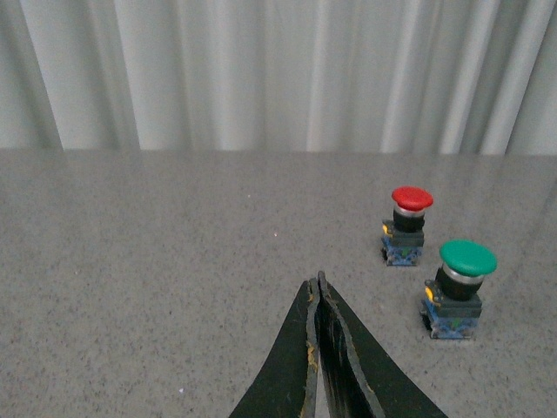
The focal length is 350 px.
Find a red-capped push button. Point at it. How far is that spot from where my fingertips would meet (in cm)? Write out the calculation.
Where the fingertips would meet: at (308, 287), depth ~ 10.2 cm
Red-capped push button: at (411, 198), depth ~ 32.2 cm
Forward = object depth - fingertip depth = 32.2 - 10.2 = 22.0 cm
Right of the fingertips ~ 11.5 cm
Down from the fingertips ~ -3.6 cm
Straight-line distance = sqrt(forward**2 + right**2 + down**2) = sqrt(22.0**2 + 11.5**2 + (-3.6)**2) = 25.1 cm
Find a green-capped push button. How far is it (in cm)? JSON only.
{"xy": [466, 257], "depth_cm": 24.2}
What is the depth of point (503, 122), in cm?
62.7
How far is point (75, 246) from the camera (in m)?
0.38
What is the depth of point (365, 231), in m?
0.41
